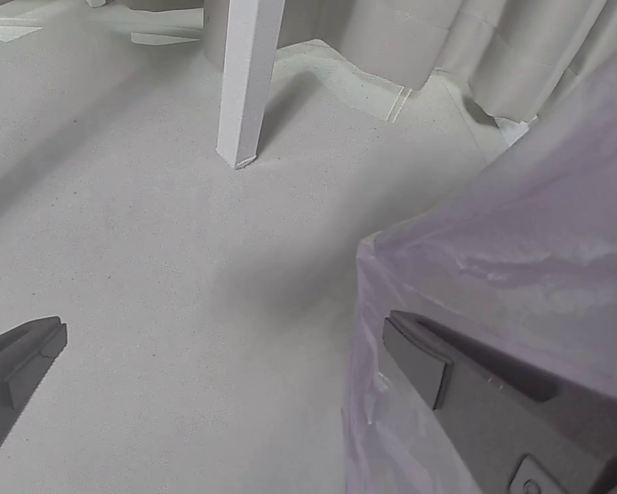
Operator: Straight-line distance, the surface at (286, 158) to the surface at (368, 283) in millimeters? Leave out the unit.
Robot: 130
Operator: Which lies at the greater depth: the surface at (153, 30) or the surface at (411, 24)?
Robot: surface at (153, 30)
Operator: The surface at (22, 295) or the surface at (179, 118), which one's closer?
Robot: surface at (22, 295)
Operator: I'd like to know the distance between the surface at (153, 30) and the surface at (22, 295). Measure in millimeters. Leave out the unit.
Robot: 372
